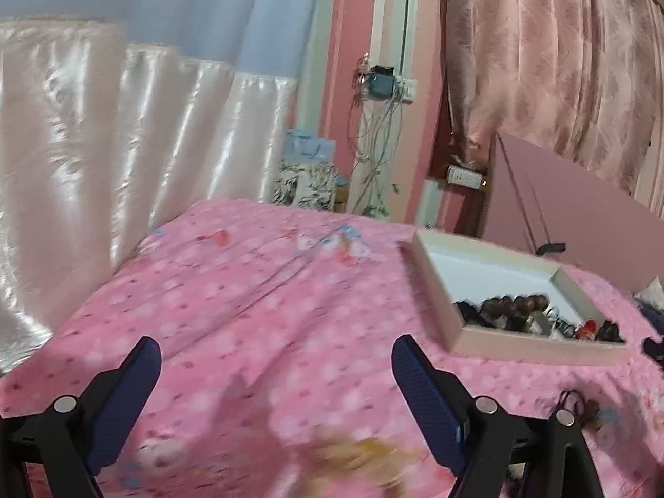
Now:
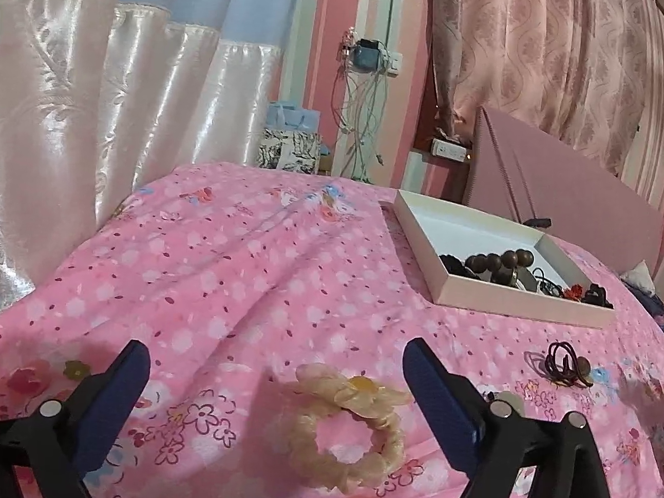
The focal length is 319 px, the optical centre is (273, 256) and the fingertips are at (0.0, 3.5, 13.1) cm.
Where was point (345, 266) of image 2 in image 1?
[362, 317]
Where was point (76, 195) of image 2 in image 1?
[91, 244]
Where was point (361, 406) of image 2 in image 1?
[372, 470]
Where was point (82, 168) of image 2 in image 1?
[96, 218]
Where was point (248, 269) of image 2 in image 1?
[264, 326]
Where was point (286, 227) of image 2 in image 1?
[303, 279]
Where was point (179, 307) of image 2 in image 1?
[198, 370]
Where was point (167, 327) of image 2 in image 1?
[186, 391]
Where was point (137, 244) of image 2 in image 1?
[154, 294]
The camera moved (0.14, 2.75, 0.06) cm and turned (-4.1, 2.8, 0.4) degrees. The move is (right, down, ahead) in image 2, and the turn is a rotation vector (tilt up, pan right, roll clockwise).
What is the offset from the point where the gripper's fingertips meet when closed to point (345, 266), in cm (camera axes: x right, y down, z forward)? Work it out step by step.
Same point in image 1: (362, 317)
Lens distortion: too large to triangulate
Estimated depth ≈ 30.2 cm
Right of the camera ≈ 7.0 cm
Down from the camera ≈ 1.0 cm
From the fingertips = (right, down, depth) − fingertips = (7.0, 1.0, 30.2) − (0.0, 3.5, 13.1) = (7.0, -2.5, 17.1) cm
Would closing now pinch that exact spot? no
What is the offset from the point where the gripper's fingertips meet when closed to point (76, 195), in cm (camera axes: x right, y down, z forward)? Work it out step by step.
Same point in image 1: (91, 244)
Lens distortion: too large to triangulate
Estimated depth ≈ 25.4 cm
Right of the camera ≈ -18.5 cm
Down from the camera ≈ -5.7 cm
From the fingertips = (right, down, depth) − fingertips = (-18.5, -5.7, 25.4) − (0.0, 3.5, 13.1) = (-18.5, -9.2, 12.3) cm
Would closing now pinch that exact spot? no
